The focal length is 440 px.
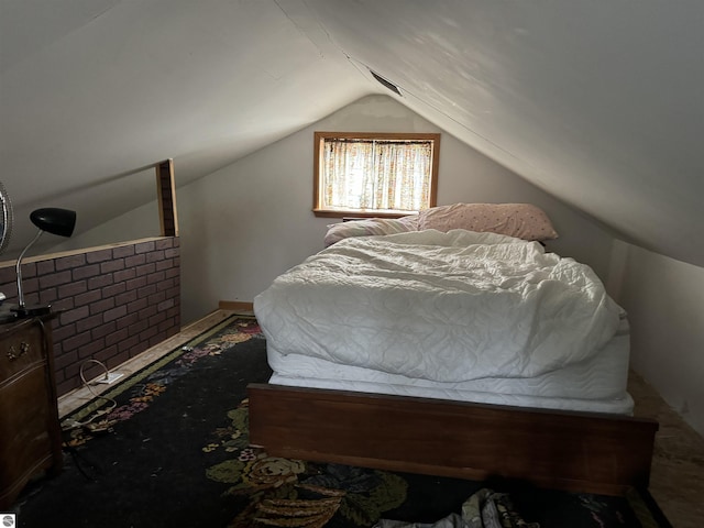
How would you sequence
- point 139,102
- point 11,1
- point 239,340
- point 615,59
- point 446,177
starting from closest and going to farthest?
1. point 615,59
2. point 11,1
3. point 139,102
4. point 239,340
5. point 446,177

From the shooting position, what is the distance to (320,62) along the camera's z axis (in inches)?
108

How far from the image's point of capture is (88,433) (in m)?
1.95

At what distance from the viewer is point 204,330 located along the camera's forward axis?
11.3 ft

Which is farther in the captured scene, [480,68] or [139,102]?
[139,102]

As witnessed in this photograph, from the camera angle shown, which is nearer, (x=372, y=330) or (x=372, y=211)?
(x=372, y=330)

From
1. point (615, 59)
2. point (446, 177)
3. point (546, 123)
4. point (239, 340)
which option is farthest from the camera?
point (446, 177)

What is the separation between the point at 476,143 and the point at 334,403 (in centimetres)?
232

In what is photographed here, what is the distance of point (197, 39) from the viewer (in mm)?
1828

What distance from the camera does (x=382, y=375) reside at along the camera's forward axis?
166 cm

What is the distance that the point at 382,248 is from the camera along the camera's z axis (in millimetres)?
2777

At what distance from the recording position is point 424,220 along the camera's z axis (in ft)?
11.5

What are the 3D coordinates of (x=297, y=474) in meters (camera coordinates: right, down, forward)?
(-0.21, 0.81, 1.69)

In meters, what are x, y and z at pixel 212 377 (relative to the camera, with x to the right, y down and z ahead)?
(-0.81, 0.66, 2.56)

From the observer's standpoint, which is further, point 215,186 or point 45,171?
point 215,186

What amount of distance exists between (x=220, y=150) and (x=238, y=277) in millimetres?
1286

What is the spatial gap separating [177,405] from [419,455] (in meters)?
1.27

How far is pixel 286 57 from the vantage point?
2.45 metres

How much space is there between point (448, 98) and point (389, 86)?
1004 mm

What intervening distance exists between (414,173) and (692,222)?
105 inches

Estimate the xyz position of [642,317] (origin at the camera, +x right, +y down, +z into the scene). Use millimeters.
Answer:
(1890, 347, 2869)

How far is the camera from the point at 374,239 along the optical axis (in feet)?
10.2

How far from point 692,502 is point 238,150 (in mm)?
3565
